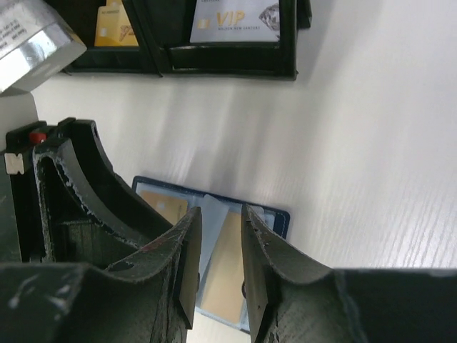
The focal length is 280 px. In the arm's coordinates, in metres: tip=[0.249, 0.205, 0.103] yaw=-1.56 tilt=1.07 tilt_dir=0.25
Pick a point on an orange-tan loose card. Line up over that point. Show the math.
Orange-tan loose card: pixel (115, 29)
Spot straight below the gripper: (265, 213)
Error right in the image ≈ -0.154 m
Error up in the image ≈ 0.192 m
Image right, in the arm's axes = (cos(yaw), sin(yaw)) = (cos(-1.56), sin(-1.56)) = (0.011, -1.000)
Image up, in the arm's axes = (-sin(yaw), cos(yaw)) = (1.000, 0.011)
Move = error right · image right + error up · image up = -0.154 · (0.011, -1.000) + 0.192 · (1.000, 0.011) = (0.190, 0.156) m
Goal = tip + move = (0.249, 0.205) + (0.190, 0.156) = (0.439, 0.361) m
Length of the move = √(0.190² + 0.156²) = 0.246 m
Lined up already (within 0.02 m)? 0.246 ≥ 0.02, so no
